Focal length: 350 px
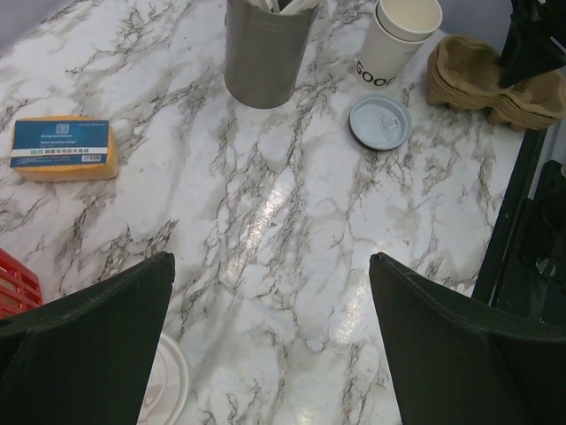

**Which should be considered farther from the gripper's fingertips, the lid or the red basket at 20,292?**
the lid

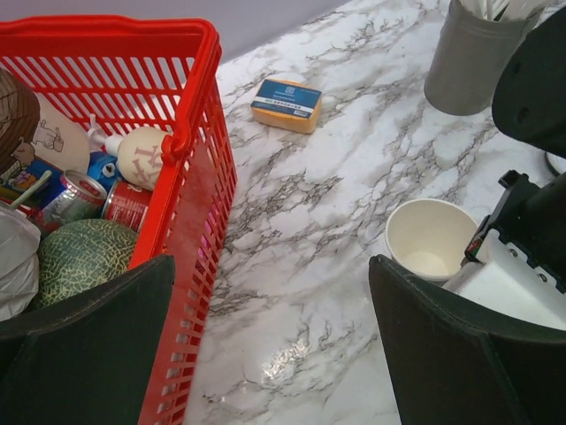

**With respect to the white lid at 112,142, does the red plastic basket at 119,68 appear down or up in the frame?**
up

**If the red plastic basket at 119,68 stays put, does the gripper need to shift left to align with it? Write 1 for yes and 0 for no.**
1

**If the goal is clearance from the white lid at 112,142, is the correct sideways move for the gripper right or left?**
right

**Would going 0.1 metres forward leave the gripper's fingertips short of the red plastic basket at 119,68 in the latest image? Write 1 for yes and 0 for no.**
1

